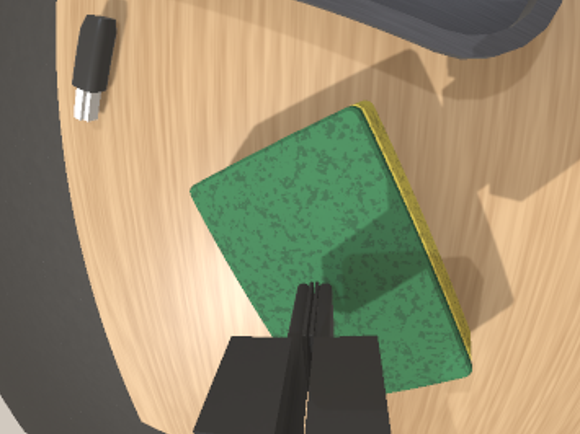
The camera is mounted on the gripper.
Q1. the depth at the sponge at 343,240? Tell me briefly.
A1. Close to 11.8cm.

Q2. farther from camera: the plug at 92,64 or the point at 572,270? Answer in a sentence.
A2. The plug at 92,64, it's more distant.

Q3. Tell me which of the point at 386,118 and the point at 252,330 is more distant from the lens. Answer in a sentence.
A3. The point at 252,330 is the farther one.

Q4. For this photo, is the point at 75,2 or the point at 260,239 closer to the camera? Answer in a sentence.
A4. The point at 260,239 is closer.

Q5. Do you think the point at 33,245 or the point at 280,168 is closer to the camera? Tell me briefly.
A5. Closer: the point at 280,168

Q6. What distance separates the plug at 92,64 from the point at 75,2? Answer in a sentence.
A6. It comes to 4.6cm.

